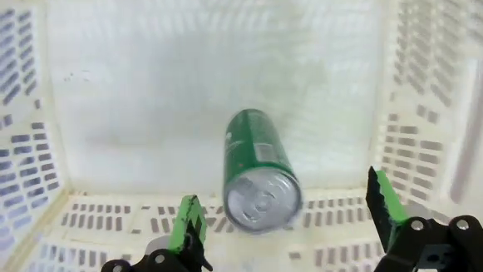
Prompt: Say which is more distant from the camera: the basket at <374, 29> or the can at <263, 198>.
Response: The basket is further.

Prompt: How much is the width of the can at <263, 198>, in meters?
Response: About 0.047 m.

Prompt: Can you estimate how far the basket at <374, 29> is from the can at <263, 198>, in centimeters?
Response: It comes to 20.6 cm.

